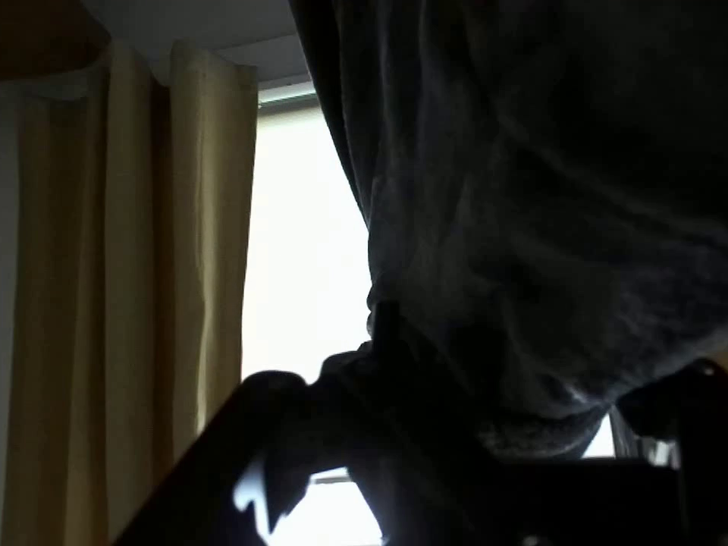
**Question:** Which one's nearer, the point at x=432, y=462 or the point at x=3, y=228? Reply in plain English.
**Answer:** The point at x=432, y=462, I think.

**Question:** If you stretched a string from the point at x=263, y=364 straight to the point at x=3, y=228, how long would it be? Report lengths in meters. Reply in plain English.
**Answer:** Roughly 0.77 m in a straight line.

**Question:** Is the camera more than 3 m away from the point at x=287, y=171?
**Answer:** No.

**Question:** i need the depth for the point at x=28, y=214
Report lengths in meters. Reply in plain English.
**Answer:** That's 1.31 m.

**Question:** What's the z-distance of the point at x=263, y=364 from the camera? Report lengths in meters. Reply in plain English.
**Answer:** It's roughly 1.30 m from the lens.

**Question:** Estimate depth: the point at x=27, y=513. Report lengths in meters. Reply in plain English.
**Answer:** Approximately 1.15 m.

